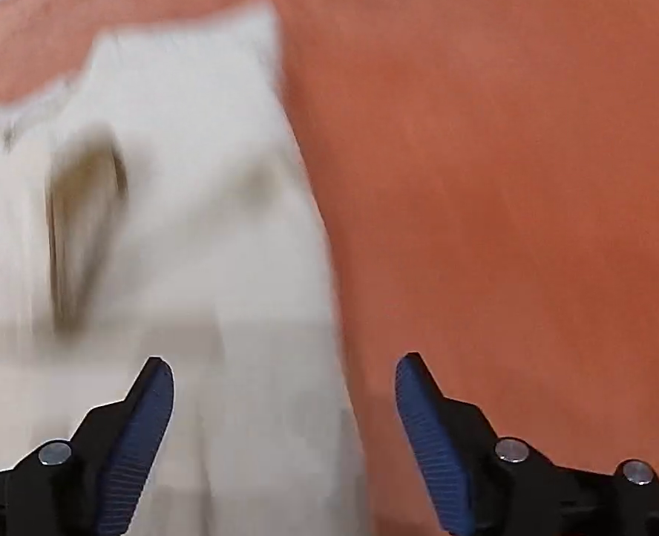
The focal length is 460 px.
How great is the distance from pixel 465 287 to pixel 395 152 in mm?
93

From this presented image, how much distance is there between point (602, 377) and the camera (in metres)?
0.161

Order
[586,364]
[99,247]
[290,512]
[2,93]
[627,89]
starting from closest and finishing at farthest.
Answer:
[290,512]
[586,364]
[99,247]
[627,89]
[2,93]

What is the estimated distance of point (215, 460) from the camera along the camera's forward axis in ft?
0.502

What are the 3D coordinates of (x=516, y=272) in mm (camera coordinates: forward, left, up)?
(195, -84, -3)

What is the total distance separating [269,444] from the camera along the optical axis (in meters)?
0.154

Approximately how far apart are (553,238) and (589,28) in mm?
227

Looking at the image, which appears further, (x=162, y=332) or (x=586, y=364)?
(x=162, y=332)

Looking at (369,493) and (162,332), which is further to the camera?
(162,332)

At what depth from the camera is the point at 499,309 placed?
187 millimetres

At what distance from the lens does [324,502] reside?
138 millimetres

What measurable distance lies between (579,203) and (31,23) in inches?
35.44

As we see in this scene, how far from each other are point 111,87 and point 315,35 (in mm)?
171

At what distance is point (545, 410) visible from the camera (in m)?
0.160

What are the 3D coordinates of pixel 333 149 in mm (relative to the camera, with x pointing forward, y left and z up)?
(258, -3, 68)

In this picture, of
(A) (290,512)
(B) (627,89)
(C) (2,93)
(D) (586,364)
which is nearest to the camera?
(A) (290,512)

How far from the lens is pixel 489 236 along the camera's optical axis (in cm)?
20.7

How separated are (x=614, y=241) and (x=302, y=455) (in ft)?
0.562

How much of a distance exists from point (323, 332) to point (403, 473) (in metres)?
0.063

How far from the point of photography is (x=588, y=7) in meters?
0.310

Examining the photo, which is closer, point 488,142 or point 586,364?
point 586,364

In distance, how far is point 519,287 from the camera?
0.625ft

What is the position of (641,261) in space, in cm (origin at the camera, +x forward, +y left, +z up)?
(18.2, -15.1, 0.1)
